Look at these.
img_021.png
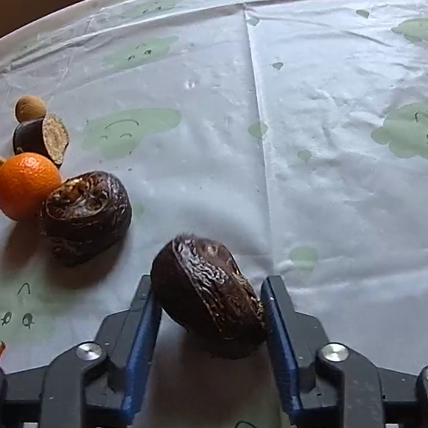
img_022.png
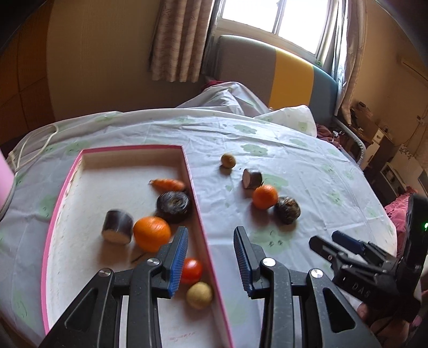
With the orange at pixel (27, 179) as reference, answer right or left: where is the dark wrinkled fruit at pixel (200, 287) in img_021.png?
right
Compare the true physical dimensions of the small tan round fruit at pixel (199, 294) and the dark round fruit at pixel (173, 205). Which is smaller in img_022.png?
small tan round fruit
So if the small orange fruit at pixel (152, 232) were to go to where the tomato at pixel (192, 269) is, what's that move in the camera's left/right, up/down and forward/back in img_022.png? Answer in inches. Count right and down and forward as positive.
[+1.6, +1.3, -0.3]
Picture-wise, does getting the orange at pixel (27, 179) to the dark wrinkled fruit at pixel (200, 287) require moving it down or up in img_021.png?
down
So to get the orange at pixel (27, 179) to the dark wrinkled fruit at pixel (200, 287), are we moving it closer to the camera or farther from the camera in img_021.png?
closer
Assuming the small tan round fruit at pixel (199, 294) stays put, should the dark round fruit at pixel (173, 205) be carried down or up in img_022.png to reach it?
down
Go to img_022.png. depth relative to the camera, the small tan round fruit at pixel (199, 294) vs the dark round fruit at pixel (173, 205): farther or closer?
closer
